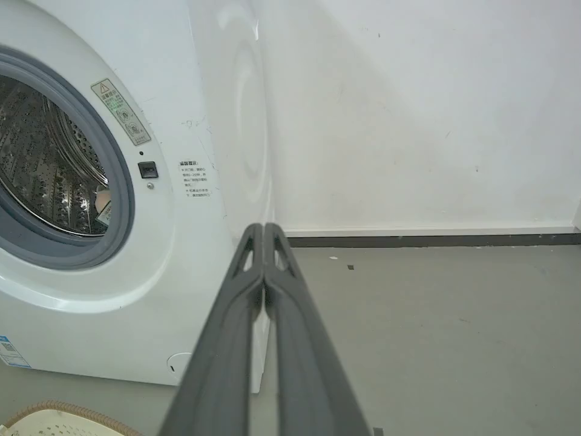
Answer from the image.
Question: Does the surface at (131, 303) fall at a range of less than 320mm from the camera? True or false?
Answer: False.

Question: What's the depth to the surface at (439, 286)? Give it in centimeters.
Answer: 83.9cm.

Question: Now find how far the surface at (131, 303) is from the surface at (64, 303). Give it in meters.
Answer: 0.156m.

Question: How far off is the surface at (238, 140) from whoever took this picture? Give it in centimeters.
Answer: 44.6cm.

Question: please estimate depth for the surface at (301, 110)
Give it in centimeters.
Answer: 80.2cm.

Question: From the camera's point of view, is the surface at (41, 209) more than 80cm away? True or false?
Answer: False.

